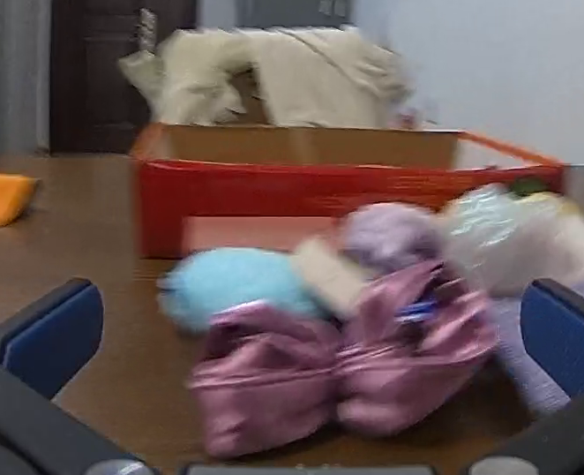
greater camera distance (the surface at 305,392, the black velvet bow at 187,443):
not in this picture
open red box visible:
yes
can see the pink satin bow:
yes
